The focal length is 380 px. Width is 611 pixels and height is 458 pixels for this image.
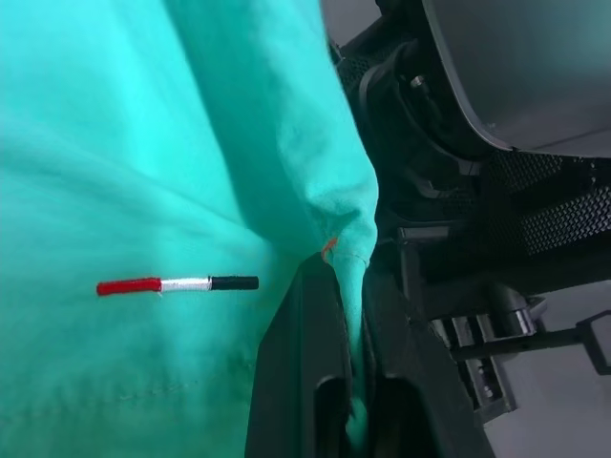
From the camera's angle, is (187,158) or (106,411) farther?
(187,158)

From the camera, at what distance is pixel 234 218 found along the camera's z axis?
10.6cm

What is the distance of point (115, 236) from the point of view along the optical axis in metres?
0.086

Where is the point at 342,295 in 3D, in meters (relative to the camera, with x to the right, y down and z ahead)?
(0.007, 0.013, 0.075)

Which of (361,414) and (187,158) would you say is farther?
(187,158)

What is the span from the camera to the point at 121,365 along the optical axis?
0.079 m

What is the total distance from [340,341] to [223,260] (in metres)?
0.044

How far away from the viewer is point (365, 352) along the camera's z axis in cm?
6.8

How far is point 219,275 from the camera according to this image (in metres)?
0.096

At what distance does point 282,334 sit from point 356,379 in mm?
15

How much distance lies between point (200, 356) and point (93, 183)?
46mm

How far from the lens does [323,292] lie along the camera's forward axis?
74 mm

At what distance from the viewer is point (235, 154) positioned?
0.351ft

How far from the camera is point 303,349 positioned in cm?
6.4

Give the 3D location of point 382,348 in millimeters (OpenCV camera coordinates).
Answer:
(13, 20, 65)

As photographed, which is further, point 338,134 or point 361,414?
point 338,134

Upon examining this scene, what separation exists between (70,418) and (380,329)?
0.064 m

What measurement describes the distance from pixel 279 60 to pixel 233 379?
0.077 m

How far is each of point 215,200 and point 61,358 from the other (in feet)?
0.168

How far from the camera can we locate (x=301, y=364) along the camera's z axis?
6.2 cm

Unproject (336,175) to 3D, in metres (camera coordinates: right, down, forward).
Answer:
(0.006, -0.013, 0.088)
